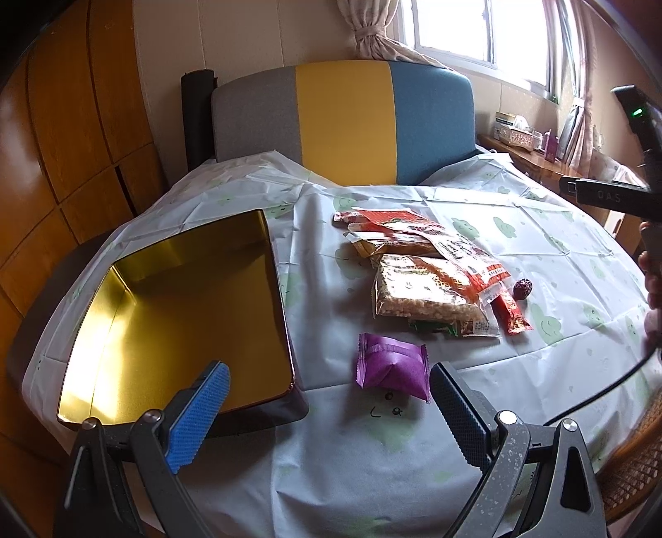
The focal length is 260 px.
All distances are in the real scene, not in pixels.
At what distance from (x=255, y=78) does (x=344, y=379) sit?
1117 millimetres

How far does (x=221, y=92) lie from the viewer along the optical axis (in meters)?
0.763

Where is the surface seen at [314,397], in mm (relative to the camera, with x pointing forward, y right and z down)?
(199, -12, 90)

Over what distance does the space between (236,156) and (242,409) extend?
1.037 meters

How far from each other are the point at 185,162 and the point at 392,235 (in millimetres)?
1390

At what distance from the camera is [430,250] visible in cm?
27.2

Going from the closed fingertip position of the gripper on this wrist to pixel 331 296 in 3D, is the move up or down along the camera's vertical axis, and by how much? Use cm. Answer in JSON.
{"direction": "up", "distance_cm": 2.7}

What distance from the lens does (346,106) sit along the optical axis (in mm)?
789

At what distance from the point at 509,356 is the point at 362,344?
0.513 feet

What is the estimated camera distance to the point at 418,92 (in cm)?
73.8

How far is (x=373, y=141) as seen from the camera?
86.0 cm

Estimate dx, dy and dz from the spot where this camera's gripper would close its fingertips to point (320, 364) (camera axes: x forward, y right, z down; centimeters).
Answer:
(8.9, -0.8, 3.2)

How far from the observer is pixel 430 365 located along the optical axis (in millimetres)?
210

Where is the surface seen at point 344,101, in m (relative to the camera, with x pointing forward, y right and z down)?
(0.778, 0.059, -0.716)

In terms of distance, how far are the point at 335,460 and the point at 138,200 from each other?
1382 millimetres

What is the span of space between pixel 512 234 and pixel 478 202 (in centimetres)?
11.4

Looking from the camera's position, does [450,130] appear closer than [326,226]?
No

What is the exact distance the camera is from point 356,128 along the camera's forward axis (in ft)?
2.739

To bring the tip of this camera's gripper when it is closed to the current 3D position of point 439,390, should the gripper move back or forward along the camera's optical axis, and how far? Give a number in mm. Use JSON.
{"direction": "back", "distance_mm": 39}

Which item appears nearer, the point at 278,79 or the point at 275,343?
the point at 275,343

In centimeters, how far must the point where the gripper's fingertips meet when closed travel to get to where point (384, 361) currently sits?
7.0

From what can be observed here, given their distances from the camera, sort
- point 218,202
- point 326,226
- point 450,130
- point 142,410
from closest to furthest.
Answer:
point 142,410, point 326,226, point 218,202, point 450,130

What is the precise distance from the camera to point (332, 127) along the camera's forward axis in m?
0.837

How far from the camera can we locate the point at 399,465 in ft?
0.496

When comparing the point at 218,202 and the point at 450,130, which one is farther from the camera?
the point at 450,130

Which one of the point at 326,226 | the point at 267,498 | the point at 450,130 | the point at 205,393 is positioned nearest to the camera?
the point at 205,393

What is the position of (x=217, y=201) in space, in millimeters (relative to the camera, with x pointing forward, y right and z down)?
(512, -253, -199)
